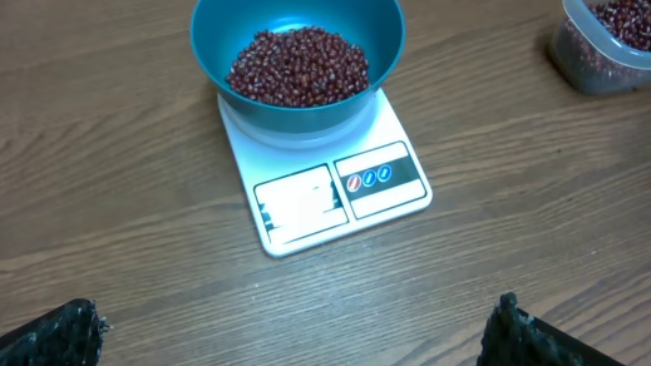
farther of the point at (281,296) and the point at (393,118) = The point at (393,118)
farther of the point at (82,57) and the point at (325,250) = The point at (82,57)
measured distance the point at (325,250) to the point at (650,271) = 27.4 centimetres
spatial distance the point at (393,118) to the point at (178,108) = 21.0 centimetres
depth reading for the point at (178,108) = 39.8 centimetres
